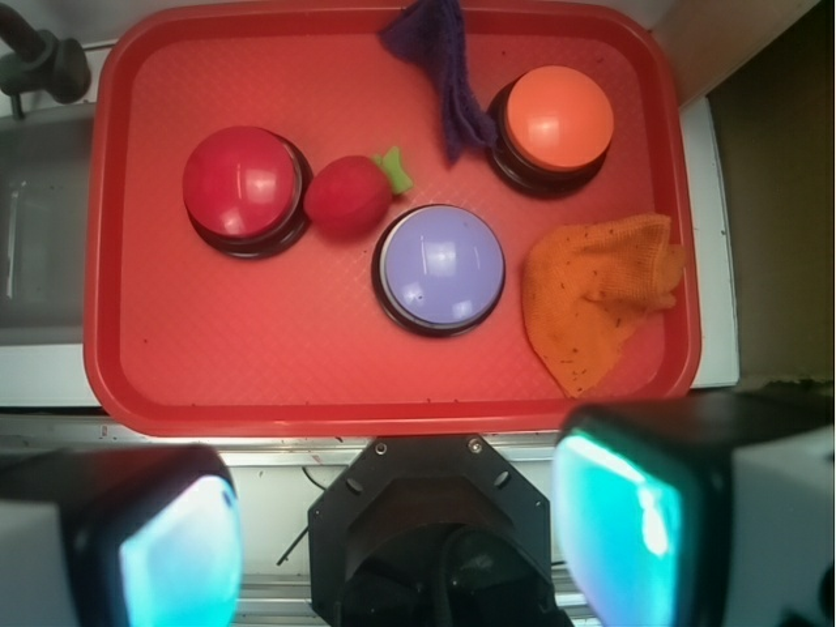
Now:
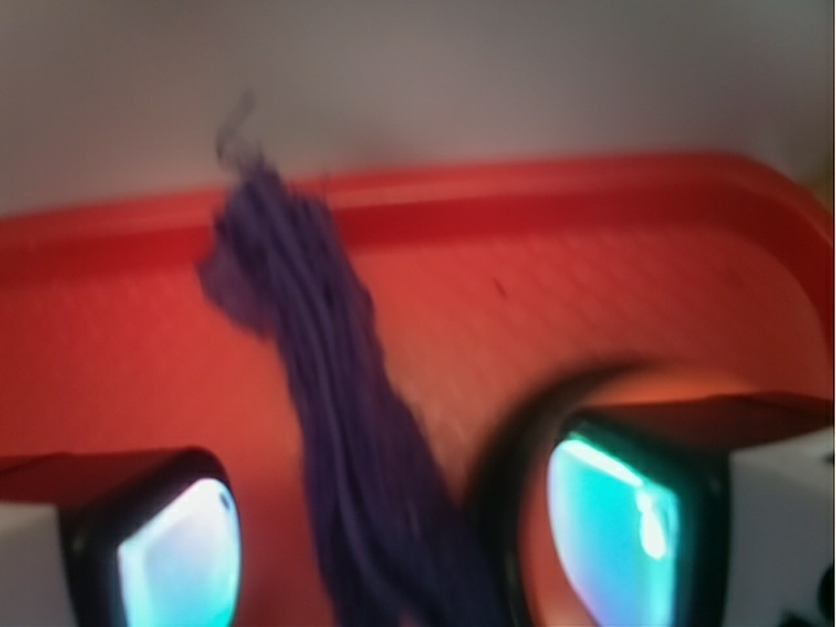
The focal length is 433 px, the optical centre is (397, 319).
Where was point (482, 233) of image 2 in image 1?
[499, 30]
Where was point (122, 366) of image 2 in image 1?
[341, 72]
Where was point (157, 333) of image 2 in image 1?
[356, 60]
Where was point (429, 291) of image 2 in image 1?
[474, 52]
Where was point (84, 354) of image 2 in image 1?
[322, 66]
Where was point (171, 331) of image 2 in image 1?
[362, 59]
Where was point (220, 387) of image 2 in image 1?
[385, 83]
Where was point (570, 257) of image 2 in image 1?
[536, 45]
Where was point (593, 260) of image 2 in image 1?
[546, 48]
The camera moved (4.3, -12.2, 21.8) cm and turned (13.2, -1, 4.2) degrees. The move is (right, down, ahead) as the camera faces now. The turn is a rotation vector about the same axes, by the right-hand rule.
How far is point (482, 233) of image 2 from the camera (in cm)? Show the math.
Match in image 1: (499, 30)
Lens distortion: too large to triangulate
Depth ≈ 14.8 cm
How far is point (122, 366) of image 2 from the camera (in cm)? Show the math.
Match in image 1: (341, 72)
Lens distortion: too large to triangulate
Depth ≈ 13.7 cm
